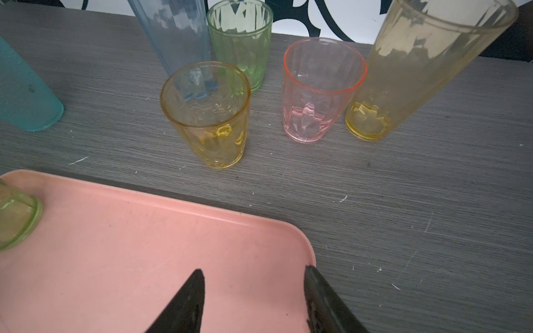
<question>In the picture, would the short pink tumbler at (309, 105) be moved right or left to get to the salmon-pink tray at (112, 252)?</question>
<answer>left</answer>
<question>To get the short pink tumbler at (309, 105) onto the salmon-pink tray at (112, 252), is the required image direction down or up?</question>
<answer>down</answer>
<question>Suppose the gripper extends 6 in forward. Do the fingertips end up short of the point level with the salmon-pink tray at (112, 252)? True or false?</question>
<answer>false</answer>
